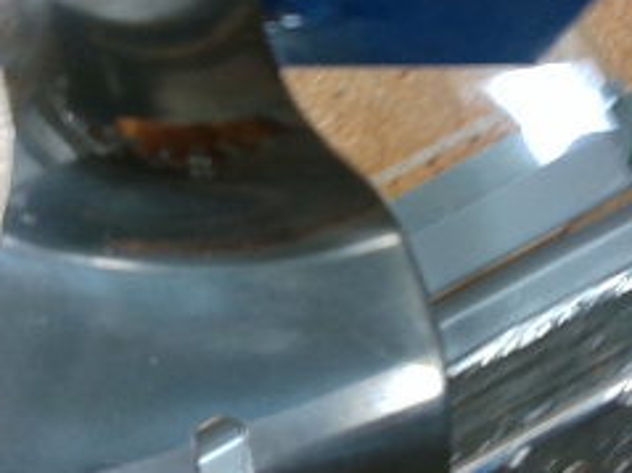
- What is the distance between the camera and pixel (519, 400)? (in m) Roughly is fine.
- Approx. 0.16 m.
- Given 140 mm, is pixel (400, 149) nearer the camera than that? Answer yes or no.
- No.
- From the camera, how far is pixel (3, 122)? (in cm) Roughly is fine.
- Approx. 24 cm.
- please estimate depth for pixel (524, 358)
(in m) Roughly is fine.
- Approx. 0.16 m.
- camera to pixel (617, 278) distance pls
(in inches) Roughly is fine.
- Approx. 6 in.
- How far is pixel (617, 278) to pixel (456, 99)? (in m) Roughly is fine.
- Approx. 0.10 m.
